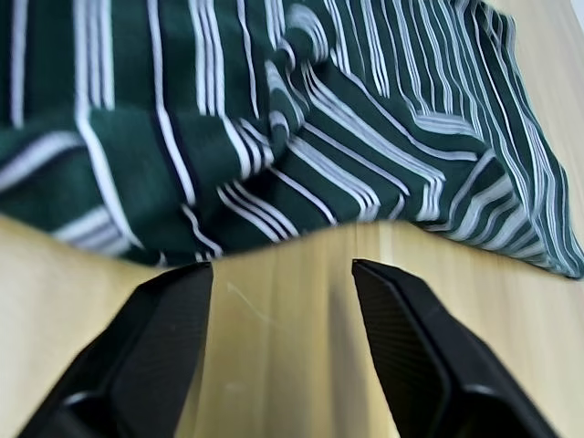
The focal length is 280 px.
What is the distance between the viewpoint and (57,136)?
0.287 feet

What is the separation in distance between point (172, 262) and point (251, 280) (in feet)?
0.107

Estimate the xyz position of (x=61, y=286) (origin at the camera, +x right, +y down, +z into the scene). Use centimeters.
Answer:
(-7.8, 1.8, 9.5)

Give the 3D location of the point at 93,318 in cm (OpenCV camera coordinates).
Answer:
(-6.7, 2.9, 9.6)

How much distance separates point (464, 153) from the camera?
17.4 cm

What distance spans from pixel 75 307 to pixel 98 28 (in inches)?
3.73

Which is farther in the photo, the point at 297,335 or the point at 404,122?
the point at 404,122

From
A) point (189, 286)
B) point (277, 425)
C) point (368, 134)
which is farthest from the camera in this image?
point (368, 134)

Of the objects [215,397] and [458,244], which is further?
[458,244]

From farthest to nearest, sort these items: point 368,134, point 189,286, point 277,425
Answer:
point 368,134
point 277,425
point 189,286

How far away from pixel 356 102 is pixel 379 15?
0.093 meters

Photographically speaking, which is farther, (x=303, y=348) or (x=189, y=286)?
(x=303, y=348)

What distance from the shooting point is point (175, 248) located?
0.103 metres

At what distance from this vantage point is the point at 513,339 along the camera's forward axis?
181 mm

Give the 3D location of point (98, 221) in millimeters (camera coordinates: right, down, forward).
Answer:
(-62, -4, 91)

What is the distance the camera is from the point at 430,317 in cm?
6.1

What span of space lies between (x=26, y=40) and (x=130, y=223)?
66mm

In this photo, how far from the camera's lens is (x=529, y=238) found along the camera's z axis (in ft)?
0.622

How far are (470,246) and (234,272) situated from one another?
0.528ft

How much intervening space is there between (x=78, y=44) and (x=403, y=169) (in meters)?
0.152

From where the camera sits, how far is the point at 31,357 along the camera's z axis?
0.086 metres

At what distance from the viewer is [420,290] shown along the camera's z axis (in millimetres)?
69

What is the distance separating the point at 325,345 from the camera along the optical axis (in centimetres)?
12.5
